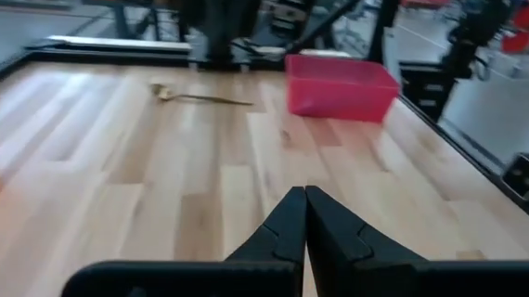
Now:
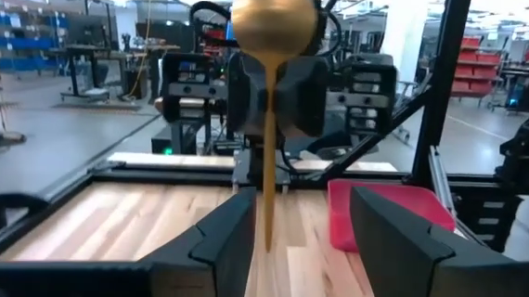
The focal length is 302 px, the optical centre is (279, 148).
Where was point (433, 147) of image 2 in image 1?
[387, 28]
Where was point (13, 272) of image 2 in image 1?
on the gripper
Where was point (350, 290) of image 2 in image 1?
[305, 141]
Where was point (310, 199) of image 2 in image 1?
[268, 77]
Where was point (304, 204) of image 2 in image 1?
[263, 81]
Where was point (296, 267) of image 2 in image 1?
[257, 127]
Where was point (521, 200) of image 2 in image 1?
[457, 82]
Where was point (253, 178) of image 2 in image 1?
[211, 58]
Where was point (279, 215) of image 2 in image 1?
[239, 90]
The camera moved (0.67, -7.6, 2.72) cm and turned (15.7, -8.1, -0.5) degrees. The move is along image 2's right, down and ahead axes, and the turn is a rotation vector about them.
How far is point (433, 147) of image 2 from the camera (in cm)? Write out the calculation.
In image 1: (387, 28)
Lens distortion: small
Corrected for the turn = (387, 28) rotated by (-15.7, 8.1, 0.5) degrees = (429, 113)
Shift in y = 113 - 147 = -34 px
Pixels from centre = 113 - 148 = -35 px
Depth = (focal length * move down - pixels from centre * move ahead) / shift = (302 * (-7.6) - (-35) * 2.72) / (-34) = (-2295.2 - (-95.2)) / (-34) = -2200 / (-34) = 64.7 cm
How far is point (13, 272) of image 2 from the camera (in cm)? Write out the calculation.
In image 1: it moves with the camera, so can't triangulate
Estimated depth ≈ 3.4 cm
